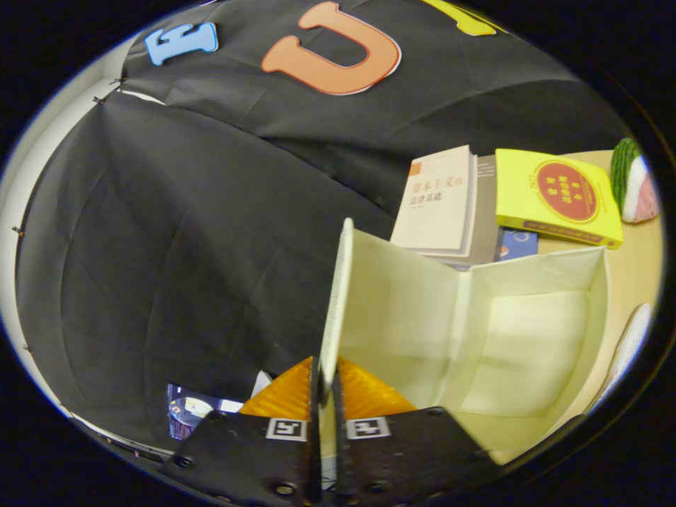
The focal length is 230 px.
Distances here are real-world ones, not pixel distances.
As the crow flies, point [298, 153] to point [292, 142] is 5 cm.
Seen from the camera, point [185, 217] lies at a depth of 60 cm.
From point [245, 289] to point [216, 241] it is 21 cm.
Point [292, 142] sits 63 cm from the camera.
